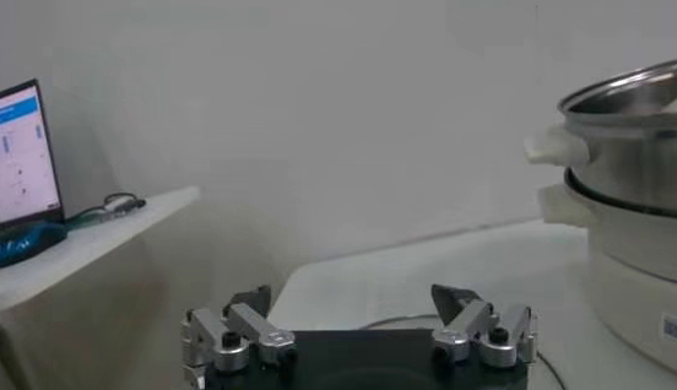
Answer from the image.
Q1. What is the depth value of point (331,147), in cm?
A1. Looks like 70.7 cm.

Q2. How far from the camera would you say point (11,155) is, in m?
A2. About 0.693 m from the camera.

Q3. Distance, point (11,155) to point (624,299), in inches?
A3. Approximately 35.6 in.

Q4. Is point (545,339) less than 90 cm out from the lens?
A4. Yes

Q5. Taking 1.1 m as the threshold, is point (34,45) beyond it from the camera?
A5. No

